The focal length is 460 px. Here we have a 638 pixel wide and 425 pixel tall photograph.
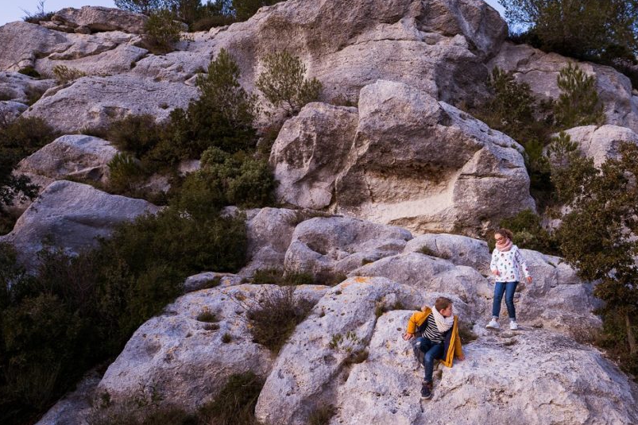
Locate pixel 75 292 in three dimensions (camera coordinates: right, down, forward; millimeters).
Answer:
(-4879, 1625, 9433)

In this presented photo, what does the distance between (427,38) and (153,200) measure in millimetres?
15724

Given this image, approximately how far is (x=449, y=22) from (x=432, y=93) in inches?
217

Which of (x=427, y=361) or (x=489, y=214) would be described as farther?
(x=489, y=214)

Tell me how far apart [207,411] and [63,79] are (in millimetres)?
25206

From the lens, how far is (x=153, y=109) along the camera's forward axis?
22.2 m

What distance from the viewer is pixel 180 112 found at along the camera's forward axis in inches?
777

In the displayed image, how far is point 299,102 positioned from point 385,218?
23.2 feet

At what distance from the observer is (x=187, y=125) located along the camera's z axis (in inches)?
758

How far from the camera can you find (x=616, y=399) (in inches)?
242

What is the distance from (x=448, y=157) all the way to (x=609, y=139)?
5894 mm

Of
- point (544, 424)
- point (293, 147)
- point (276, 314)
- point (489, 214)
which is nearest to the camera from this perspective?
point (544, 424)

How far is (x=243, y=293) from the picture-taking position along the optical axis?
31.4 ft

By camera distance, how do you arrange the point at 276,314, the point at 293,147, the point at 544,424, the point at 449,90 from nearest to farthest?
the point at 544,424, the point at 276,314, the point at 293,147, the point at 449,90

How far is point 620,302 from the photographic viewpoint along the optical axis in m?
7.74

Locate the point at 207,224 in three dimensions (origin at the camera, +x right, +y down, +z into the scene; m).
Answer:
(-3.10, 0.35, 13.03)

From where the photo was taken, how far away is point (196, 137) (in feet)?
62.5

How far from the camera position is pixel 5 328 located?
8.05 m

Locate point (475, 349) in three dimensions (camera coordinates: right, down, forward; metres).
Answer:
(2.52, 2.21, 7.11)

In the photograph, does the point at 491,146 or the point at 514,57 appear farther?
the point at 514,57

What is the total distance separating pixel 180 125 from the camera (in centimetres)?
1923

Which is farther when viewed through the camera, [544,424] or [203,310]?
[203,310]

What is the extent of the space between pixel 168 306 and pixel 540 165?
13.5 m
